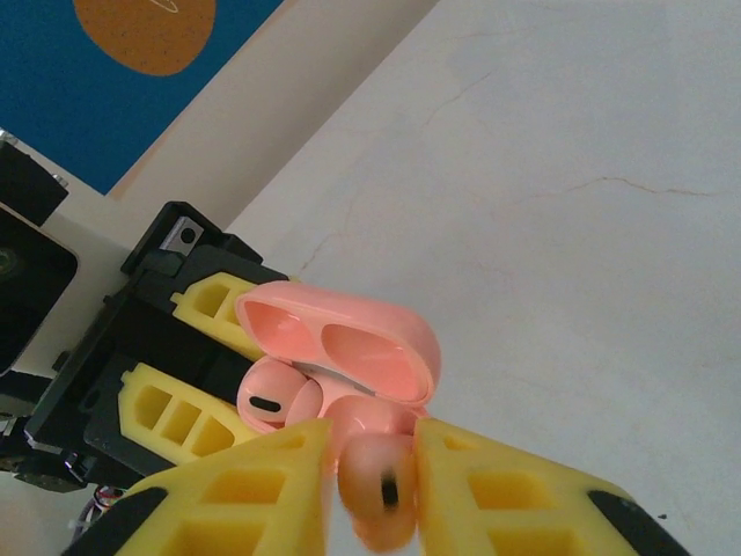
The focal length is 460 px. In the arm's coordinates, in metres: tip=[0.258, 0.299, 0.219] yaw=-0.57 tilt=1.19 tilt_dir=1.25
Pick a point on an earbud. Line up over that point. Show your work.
Earbud: at (276, 394)
Spot straight below the gripper: (374, 440)
Gap right in the image ≈ -0.027 m
Gap up in the image ≈ 0.014 m
Image right, in the arm's axes = (cos(yaw), sin(yaw)) = (cos(-0.57), sin(-0.57)) = (0.842, -0.540)
Image up, in the arm's axes = (-sin(yaw), cos(yaw)) = (0.540, 0.842)
Move = gap right * image right + gap up * image up = -0.027 * (0.842, -0.540) + 0.014 * (0.540, 0.842) = (-0.015, 0.026) m
New position = tip + move = (0.258, 0.299) + (-0.015, 0.026) = (0.243, 0.325) m
Length of the move = sqrt((-0.015)^2 + 0.026^2) = 0.030 m
Lined up to begin with (within 0.02 m)? 0.030 >= 0.02, so no
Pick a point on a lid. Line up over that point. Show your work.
Lid: at (379, 344)
Spot straight below the gripper: (374, 440)
Gap right in the image ≈ 0.005 m
Gap up in the image ≈ 0.018 m
Image right, in the arm's axes = (cos(yaw), sin(yaw)) = (cos(-0.57), sin(-0.57)) = (0.842, -0.540)
Image up, in the arm's axes = (-sin(yaw), cos(yaw)) = (0.540, 0.842)
Move = gap right * image right + gap up * image up = 0.005 * (0.842, -0.540) + 0.018 * (0.540, 0.842) = (0.014, 0.012) m
New position = tip + move = (0.258, 0.299) + (0.014, 0.012) = (0.272, 0.311) m
Length of the move = sqrt(0.014^2 + 0.012^2) = 0.018 m
Lined up to begin with (within 0.02 m)? 0.018 < 0.02, so yes
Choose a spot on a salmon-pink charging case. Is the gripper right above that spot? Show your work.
Salmon-pink charging case: at (351, 359)
Spot straight below the gripper: (374, 440)
Gap right in the image ≈ -0.004 m
Gap up in the image ≈ 0.018 m
Image right, in the arm's axes = (cos(yaw), sin(yaw)) = (cos(-0.57), sin(-0.57)) = (0.842, -0.540)
Image up, in the arm's axes = (-sin(yaw), cos(yaw)) = (0.540, 0.842)
Move = gap right * image right + gap up * image up = -0.004 * (0.842, -0.540) + 0.018 * (0.540, 0.842) = (0.006, 0.017) m
New position = tip + move = (0.258, 0.299) + (0.006, 0.017) = (0.264, 0.316) m
Length of the move = sqrt(0.006^2 + 0.017^2) = 0.018 m
Lined up (within 0.02 m)? 0.018 < 0.02, so yes
